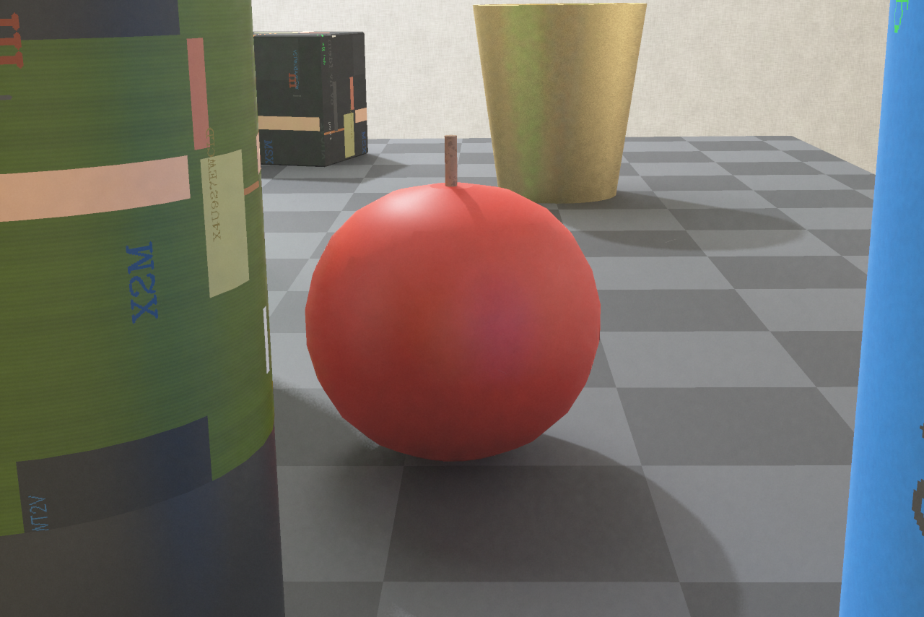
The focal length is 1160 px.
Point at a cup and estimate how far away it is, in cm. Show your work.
Pixel: (559, 95)
Edges: (486, 104), (630, 102)
Span in the image = sqrt((630 - 486)**2 + (104 - 102)**2) = 144 px
True span ~ 6.6 cm
Depth = focal length * true span / span in the image = 1160 * 6.6 / 144 = 53.2 cm
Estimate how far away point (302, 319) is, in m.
0.350
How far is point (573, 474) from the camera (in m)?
0.235
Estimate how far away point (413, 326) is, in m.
0.214
